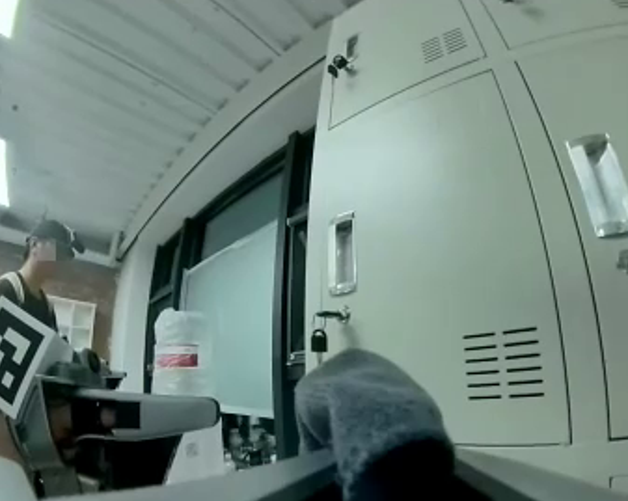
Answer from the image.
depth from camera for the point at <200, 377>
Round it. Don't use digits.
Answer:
One hundred twenty-six centimetres.
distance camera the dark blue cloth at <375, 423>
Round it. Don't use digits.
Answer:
Seven centimetres.
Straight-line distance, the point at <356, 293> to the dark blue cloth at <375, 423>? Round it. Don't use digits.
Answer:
Twenty-six centimetres.
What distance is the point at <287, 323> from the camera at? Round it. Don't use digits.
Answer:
One hundred forty-eight centimetres.
